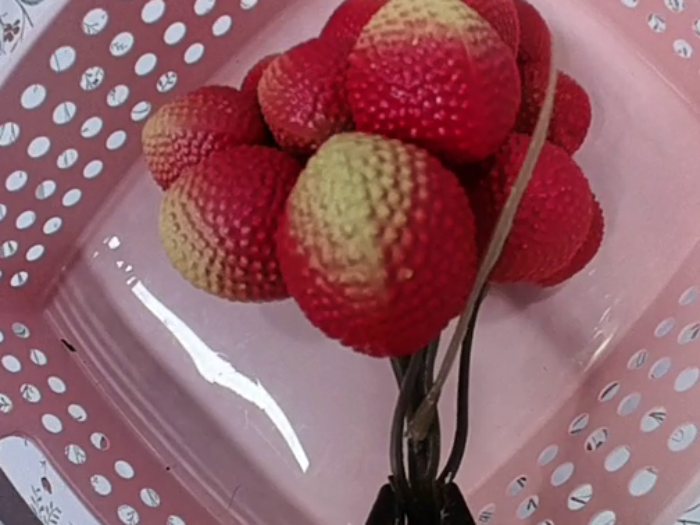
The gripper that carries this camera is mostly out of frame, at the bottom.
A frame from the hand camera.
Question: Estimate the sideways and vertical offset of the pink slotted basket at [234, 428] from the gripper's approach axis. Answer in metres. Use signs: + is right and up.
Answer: [-0.071, -0.044]

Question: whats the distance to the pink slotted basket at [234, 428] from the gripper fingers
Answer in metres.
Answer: 0.103

